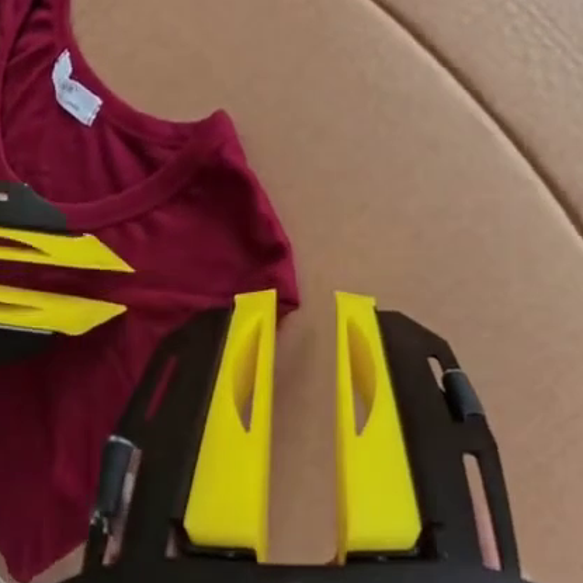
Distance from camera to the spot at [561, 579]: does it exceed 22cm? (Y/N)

Y

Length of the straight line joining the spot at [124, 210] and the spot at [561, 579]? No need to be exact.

59cm

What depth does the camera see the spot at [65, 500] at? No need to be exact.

39cm

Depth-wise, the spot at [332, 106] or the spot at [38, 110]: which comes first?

The spot at [332, 106]

